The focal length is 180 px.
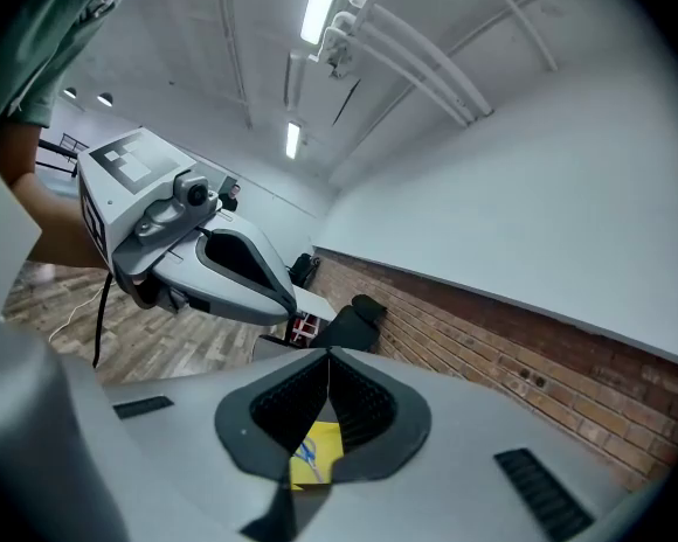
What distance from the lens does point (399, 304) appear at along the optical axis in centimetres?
103.1

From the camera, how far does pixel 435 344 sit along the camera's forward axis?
72.6 cm

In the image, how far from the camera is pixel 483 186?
24.29 inches

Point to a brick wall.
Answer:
(516,358)

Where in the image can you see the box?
(320,444)

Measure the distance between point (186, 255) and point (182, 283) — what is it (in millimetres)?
23

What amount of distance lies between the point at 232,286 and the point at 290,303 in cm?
4.3

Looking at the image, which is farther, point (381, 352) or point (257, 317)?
point (381, 352)

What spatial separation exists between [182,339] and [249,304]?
1.592 m

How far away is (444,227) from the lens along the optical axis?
2.574ft

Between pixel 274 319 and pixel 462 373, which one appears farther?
pixel 462 373

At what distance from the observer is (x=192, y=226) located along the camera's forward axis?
11.0 centimetres

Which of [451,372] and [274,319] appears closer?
[274,319]

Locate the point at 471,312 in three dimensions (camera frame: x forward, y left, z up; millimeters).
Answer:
(633, -544, -176)

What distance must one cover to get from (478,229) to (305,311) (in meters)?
1.063

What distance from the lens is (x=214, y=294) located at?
0.096 m

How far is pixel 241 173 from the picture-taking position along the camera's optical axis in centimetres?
248.3

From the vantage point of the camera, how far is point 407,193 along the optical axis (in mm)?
1171

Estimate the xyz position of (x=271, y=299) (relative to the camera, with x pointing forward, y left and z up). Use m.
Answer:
(0.119, 0.047, -0.021)
